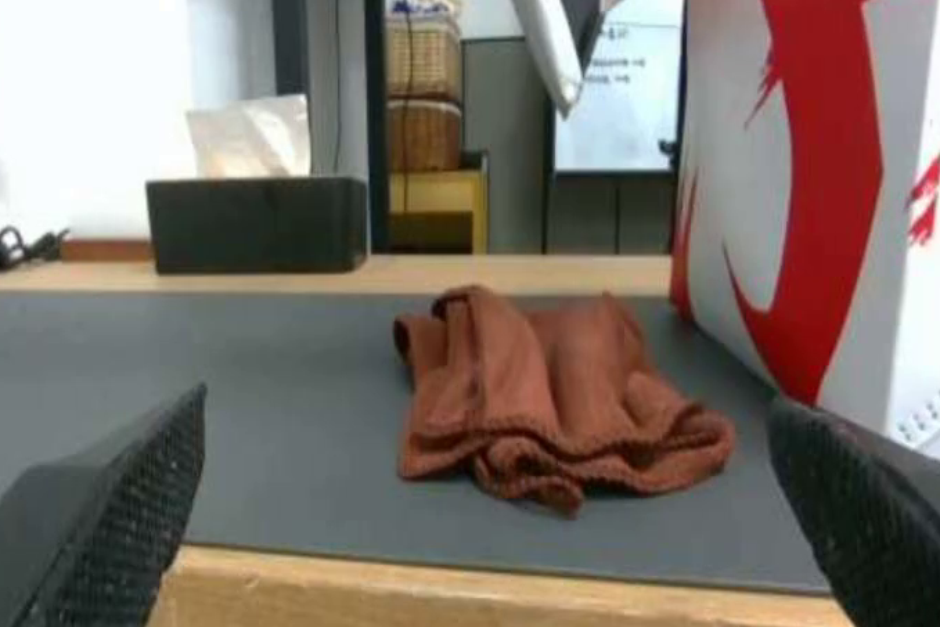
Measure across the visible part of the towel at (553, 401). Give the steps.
Physical span ≈ 12.8 cm
Endpoints: (414, 394), (709, 410)
Span in the image = √((709 − 414)² + (410 − 394)²) = 295 px
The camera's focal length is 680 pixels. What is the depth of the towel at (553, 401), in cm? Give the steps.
Distance = focal length × physical span / span in the image = 680 × 12.8 / 295 = 29.5 cm
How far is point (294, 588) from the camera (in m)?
0.21
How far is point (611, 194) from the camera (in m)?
2.51
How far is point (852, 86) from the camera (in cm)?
25.8
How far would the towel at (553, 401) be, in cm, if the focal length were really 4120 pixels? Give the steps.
Distance = focal length × physical span / span in the image = 4120 × 12.8 / 295 = 178.8 cm
